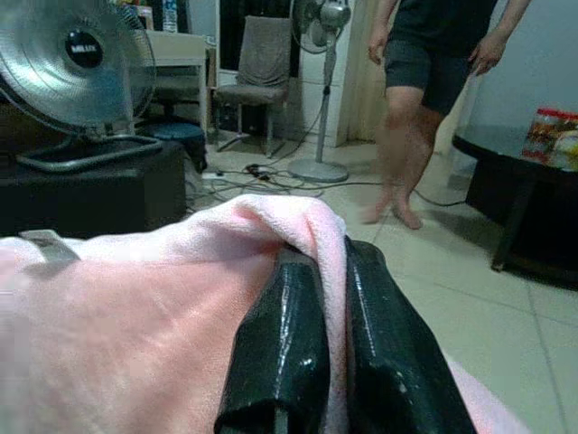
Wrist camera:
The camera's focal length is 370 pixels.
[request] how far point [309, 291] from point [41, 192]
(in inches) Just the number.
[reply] 43.2
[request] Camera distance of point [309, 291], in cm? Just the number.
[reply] 6.7
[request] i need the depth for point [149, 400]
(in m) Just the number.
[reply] 0.101
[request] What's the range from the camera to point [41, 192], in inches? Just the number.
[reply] 37.3
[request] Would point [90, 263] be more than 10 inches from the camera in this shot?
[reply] No
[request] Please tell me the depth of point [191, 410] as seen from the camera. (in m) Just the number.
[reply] 0.096
